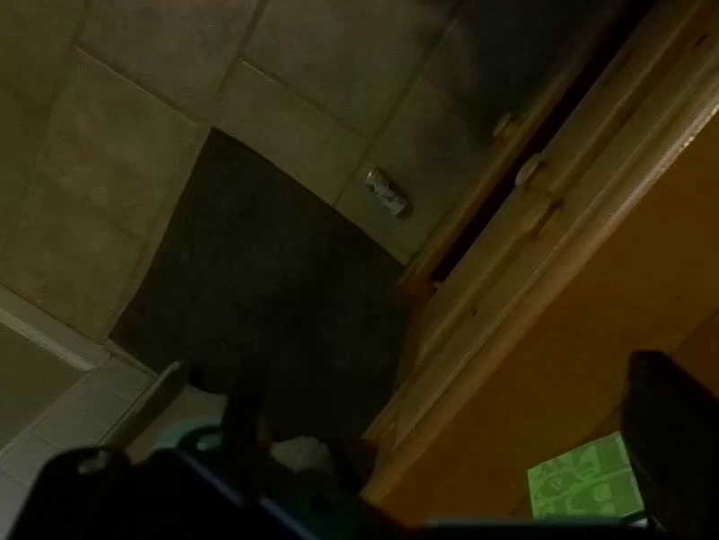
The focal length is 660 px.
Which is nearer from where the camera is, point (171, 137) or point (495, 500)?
point (495, 500)

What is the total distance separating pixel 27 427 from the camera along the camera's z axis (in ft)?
4.36

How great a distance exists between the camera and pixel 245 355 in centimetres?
153.8

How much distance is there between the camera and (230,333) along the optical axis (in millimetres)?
1526

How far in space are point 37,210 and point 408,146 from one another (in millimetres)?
878

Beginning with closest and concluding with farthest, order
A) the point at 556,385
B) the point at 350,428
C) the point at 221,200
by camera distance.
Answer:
the point at 556,385 < the point at 221,200 < the point at 350,428

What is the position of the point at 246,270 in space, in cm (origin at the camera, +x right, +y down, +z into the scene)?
(-25.4, 0.3, 146.4)

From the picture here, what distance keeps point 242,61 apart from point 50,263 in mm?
695

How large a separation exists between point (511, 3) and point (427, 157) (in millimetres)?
308

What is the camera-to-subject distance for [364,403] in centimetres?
151.6

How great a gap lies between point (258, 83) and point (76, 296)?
2.310ft

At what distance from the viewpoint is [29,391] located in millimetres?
1409

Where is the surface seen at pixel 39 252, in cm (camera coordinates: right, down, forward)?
(-77.1, -4.3, 155.1)

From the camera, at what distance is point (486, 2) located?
1.20 m

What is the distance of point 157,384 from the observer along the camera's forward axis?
140.9 cm

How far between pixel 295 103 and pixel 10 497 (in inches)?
36.44

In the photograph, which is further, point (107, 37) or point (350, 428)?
point (350, 428)

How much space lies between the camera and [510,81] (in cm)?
124.5

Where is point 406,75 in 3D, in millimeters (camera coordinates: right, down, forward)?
(87, -368, 1269)

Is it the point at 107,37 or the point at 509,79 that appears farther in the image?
the point at 107,37

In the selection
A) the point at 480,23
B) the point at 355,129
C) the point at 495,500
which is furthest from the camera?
the point at 355,129

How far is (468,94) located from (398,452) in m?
0.91

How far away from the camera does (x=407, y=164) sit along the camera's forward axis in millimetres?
1328
